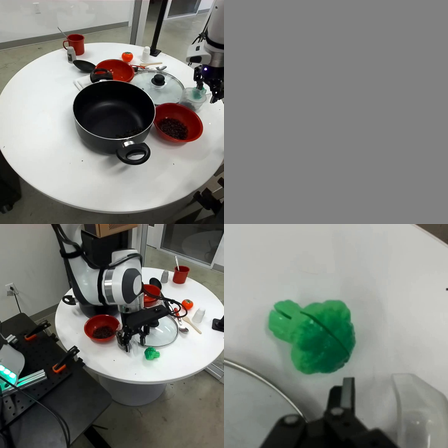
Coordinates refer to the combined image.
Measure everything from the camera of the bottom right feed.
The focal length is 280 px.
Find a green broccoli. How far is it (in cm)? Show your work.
Pixel: (327, 334)
Endpoints: (311, 303), (311, 374)
Apparent size = 374 − 303 = 71 px
Physical size ≈ 4.3 cm
Distance = focal length × physical size / apparent size = 280 × 4.3 / 71 = 17.0 cm
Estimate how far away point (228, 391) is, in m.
0.21
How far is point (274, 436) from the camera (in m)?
0.10
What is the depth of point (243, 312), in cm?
21.3
